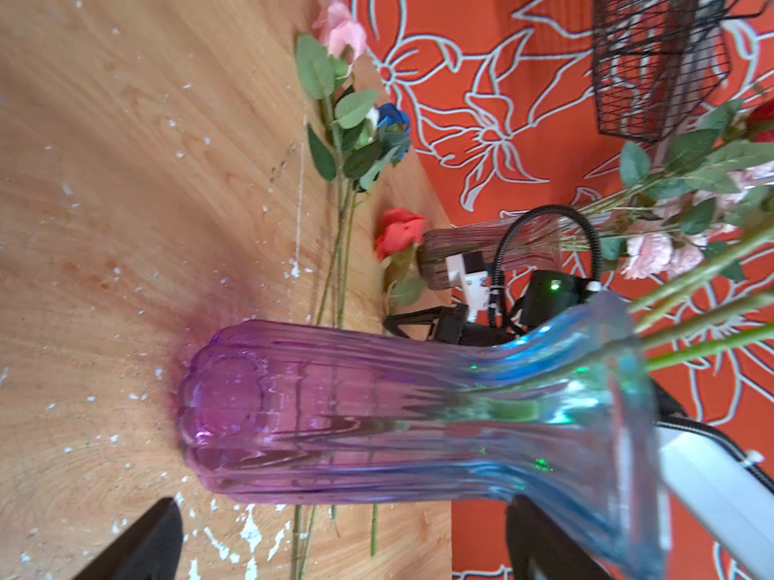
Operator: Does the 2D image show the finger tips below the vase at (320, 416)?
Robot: yes
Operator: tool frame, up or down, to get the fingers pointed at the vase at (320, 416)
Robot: down
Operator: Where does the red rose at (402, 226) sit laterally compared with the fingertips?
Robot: right: 8.9 centimeters
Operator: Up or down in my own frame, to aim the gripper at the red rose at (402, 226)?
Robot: down
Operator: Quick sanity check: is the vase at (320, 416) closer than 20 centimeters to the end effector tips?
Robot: yes
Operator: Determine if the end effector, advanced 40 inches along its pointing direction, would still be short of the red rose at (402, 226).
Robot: no
